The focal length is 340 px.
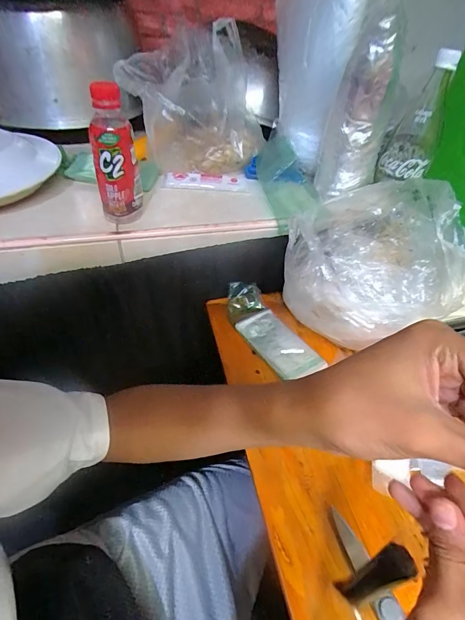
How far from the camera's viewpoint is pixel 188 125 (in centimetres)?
52.5

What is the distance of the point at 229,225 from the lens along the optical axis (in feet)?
1.56

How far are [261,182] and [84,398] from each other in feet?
1.33

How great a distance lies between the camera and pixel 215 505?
531mm

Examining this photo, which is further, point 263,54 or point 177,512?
point 263,54

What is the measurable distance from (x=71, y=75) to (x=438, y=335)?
61.2 centimetres

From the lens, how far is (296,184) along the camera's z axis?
529mm

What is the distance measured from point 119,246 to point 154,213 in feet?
0.24

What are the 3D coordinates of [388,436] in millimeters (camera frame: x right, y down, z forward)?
(76, 62, 167)

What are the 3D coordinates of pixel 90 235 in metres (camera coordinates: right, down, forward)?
(-0.179, -0.094, 0.434)

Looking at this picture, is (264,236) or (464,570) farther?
(264,236)

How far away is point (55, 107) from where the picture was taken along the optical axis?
567 millimetres

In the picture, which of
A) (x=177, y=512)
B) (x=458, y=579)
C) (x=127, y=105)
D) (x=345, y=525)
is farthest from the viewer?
(x=127, y=105)

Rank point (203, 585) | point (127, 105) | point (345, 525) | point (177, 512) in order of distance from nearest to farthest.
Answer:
point (345, 525)
point (203, 585)
point (177, 512)
point (127, 105)

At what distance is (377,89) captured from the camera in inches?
15.92

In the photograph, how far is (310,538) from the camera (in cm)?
32.8

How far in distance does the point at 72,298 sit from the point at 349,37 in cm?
49.2

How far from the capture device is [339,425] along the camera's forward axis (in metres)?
0.18

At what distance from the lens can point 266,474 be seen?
364mm

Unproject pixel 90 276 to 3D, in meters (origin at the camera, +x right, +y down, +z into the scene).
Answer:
(-0.181, -0.043, 0.440)

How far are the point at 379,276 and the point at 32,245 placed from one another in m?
0.42

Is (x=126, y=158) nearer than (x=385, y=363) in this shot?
No

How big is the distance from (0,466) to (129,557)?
27.0cm
